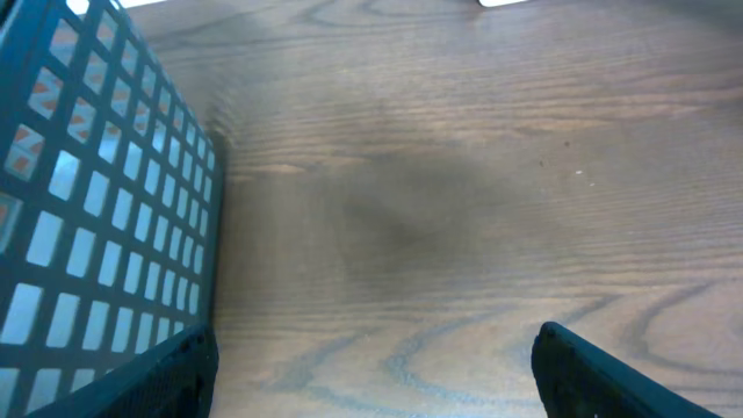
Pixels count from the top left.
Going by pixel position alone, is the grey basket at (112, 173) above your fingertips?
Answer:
yes
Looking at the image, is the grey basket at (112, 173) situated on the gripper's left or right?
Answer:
left
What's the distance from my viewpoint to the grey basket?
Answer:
23.8 cm
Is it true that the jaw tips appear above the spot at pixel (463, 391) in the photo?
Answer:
yes
